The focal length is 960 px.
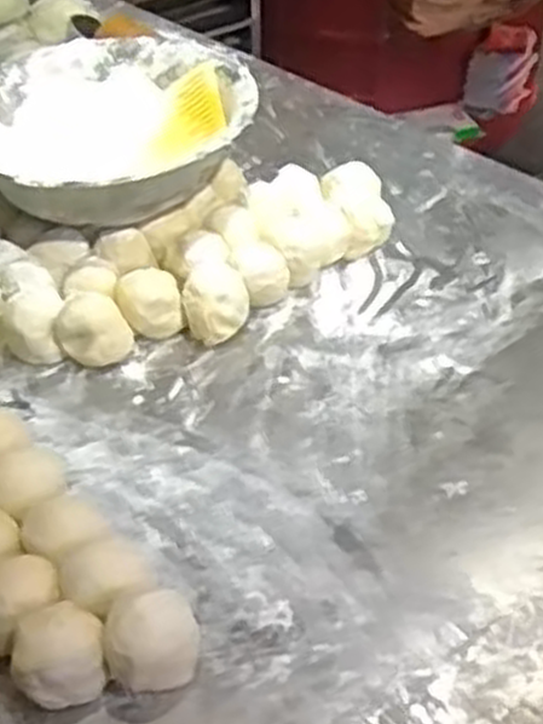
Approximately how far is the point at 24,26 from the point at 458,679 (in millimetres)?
1092

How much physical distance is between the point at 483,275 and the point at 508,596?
338 mm

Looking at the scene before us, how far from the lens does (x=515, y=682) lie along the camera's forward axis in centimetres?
57.3

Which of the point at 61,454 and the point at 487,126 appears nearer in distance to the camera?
the point at 61,454

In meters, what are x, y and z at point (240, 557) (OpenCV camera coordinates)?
(-0.021, 0.128, 0.636)

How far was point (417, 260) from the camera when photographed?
88.9cm

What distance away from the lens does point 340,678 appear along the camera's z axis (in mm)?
575

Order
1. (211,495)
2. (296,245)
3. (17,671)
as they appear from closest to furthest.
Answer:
1. (17,671)
2. (211,495)
3. (296,245)

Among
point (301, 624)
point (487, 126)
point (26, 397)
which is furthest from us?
point (487, 126)

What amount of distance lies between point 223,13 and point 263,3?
3.75 inches

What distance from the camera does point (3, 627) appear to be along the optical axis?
56.1 cm

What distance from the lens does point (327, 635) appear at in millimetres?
594

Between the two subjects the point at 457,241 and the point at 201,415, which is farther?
the point at 457,241

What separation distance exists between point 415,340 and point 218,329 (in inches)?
6.41

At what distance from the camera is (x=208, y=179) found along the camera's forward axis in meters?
0.893

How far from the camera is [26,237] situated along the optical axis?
0.854m

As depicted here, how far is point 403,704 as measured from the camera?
56.1 cm

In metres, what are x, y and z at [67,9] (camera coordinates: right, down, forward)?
(-0.274, -0.472, 1.265)

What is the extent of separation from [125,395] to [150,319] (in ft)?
0.235

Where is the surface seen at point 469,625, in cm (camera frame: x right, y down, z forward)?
(12.1, 16.1, 60.0)

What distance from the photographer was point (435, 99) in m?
2.520

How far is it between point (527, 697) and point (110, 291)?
43.7 cm
